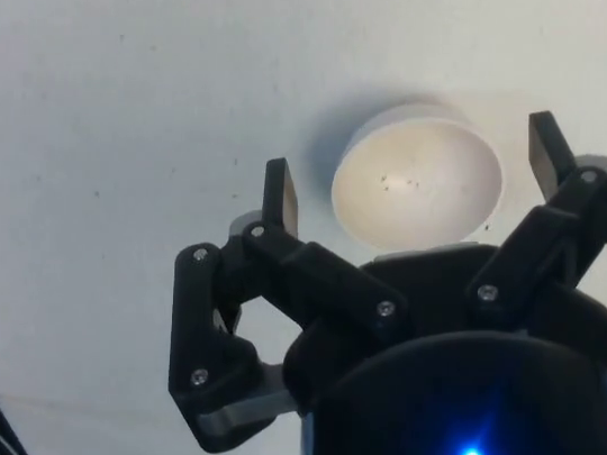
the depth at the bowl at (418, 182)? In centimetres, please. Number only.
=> 52.5
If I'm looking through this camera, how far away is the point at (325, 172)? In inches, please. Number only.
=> 20.8
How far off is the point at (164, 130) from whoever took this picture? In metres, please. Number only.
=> 0.506
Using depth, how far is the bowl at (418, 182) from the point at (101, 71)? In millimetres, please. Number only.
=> 242
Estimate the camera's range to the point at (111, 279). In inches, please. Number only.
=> 23.9
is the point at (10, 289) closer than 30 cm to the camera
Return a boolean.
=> False
